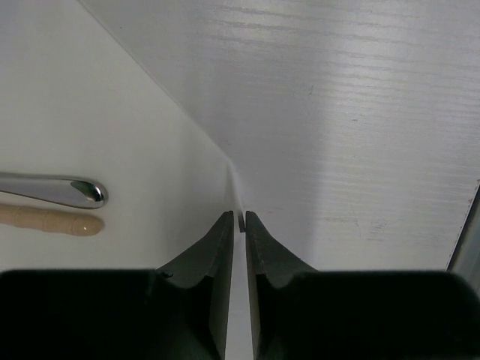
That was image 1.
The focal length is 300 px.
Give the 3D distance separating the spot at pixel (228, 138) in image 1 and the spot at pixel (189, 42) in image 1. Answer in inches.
2.0
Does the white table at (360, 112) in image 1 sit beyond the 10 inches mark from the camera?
no
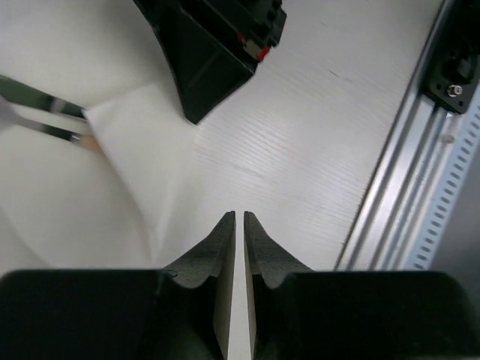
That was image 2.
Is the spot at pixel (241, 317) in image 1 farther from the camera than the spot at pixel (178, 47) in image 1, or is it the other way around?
spot at pixel (241, 317) in image 1
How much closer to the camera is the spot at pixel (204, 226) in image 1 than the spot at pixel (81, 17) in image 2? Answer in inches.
1.3
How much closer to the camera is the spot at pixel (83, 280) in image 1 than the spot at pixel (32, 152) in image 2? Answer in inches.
7.2
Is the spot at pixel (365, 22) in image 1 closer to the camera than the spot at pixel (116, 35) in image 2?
yes
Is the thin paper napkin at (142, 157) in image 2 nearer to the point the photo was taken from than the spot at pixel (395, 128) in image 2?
yes
